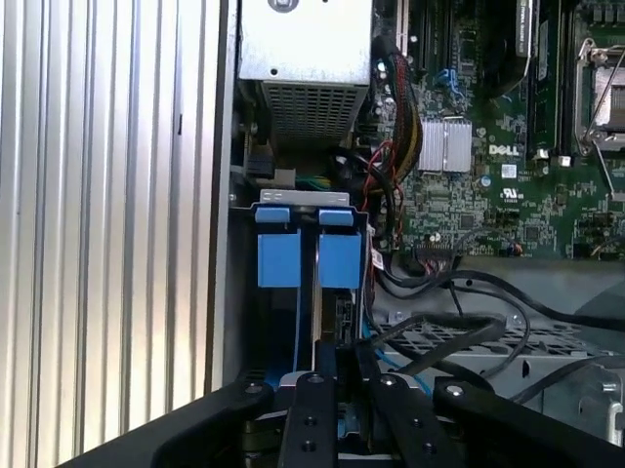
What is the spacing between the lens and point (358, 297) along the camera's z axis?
200 millimetres

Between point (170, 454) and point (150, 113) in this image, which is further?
point (150, 113)

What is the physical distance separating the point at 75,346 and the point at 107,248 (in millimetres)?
90

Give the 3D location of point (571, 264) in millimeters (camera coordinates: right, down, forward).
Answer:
(234, 23, 345)

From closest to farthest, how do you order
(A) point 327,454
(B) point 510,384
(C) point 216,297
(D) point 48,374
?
(A) point 327,454 → (C) point 216,297 → (B) point 510,384 → (D) point 48,374

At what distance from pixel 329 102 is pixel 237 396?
0.522 feet

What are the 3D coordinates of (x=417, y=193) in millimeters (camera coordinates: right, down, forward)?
(89, -39, 328)

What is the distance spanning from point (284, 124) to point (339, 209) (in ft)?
0.292

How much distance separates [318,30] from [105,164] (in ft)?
0.796

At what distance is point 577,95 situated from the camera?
1.084 feet

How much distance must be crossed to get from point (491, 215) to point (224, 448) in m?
0.306

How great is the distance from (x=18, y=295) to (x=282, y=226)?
0.284 meters

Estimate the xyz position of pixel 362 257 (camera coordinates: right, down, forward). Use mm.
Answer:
(25, 9, 193)

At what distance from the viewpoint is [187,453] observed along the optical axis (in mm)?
82

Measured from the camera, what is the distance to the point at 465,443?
0.302ft

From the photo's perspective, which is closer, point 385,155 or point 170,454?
point 170,454

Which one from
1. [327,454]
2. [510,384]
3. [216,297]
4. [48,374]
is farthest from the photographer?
[48,374]

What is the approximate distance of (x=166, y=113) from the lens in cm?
34.1

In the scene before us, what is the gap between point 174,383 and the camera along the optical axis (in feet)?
1.103

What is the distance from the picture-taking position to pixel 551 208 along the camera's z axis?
0.336 metres

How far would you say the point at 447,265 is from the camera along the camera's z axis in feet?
1.073

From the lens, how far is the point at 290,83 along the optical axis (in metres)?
0.183

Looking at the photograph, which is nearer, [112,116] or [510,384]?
[510,384]
